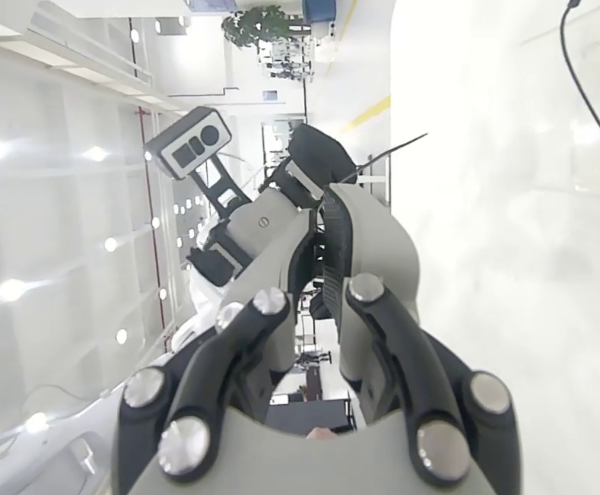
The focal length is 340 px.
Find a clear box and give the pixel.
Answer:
[553, 119]

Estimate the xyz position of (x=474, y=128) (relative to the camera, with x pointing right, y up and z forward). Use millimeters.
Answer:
(180, 123, 324)

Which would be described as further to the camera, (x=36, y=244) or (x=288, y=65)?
(x=288, y=65)

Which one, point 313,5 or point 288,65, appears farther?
point 288,65

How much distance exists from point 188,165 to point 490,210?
0.929 ft

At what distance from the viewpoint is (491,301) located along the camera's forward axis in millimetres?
324

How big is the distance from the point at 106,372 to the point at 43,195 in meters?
2.58

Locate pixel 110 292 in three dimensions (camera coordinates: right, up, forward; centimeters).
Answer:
(-280.5, -61.8, 531.7)

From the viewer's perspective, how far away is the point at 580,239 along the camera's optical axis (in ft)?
0.70

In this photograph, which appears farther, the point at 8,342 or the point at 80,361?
the point at 80,361

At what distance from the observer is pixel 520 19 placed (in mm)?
245

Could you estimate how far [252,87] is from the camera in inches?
246.98

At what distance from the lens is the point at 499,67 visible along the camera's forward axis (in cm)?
27.6

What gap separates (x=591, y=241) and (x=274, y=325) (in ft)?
0.74

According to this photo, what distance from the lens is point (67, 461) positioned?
485mm

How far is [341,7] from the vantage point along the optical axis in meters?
4.29

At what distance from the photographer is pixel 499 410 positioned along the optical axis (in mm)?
66

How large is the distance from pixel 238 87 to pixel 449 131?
6739 millimetres
